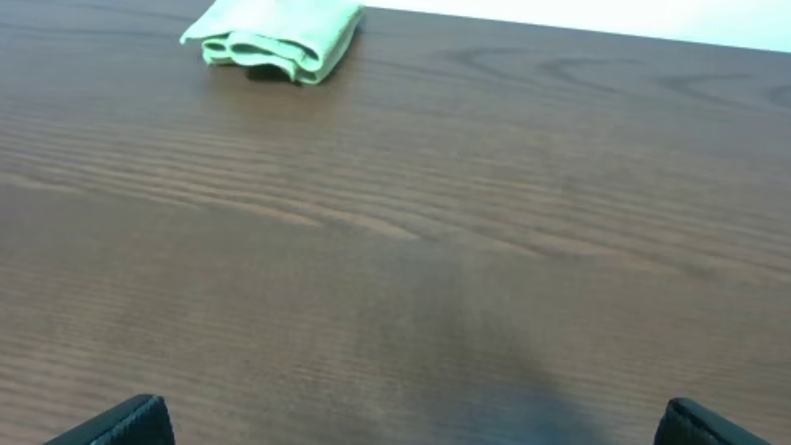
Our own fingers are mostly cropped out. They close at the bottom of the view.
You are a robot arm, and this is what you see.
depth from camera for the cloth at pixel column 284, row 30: 43.7 centimeters
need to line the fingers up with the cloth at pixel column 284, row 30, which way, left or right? left
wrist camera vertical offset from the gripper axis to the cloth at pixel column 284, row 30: 3.4 centimeters up
